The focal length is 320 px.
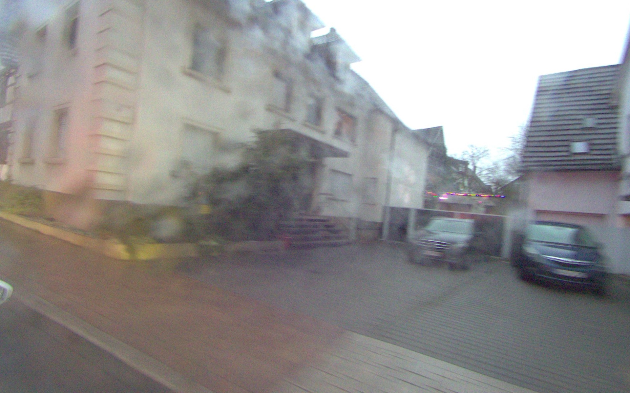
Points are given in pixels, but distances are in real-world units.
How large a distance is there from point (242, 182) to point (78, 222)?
3.73m

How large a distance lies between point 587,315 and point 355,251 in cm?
626

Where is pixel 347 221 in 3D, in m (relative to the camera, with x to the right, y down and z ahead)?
(1.48, 0.73, 15.56)

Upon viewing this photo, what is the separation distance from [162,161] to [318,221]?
6701 mm

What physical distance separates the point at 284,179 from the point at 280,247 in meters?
1.88

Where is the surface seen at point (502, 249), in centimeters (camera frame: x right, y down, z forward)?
(733, 166, 1277)

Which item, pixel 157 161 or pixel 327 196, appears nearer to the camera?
pixel 157 161

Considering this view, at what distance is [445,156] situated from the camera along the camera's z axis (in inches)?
1493

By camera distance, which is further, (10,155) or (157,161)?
(10,155)

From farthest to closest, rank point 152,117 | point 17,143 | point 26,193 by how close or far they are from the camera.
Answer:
point 17,143 > point 26,193 > point 152,117

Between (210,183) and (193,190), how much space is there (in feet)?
1.37

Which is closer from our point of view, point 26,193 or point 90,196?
point 90,196

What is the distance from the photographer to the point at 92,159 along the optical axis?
720 centimetres

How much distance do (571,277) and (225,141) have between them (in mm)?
9551

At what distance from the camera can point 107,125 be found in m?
7.13

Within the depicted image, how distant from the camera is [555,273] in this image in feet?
25.2

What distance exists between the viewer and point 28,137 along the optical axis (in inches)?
404

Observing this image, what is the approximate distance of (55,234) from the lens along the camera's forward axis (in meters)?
7.02

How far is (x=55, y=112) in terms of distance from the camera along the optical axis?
8.84 metres

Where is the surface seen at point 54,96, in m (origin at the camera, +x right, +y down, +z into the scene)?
(-7.19, -2.89, 8.89)

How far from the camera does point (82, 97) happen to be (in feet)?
25.3

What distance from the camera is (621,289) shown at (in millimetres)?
8660

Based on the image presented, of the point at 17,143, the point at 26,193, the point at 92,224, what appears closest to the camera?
the point at 92,224
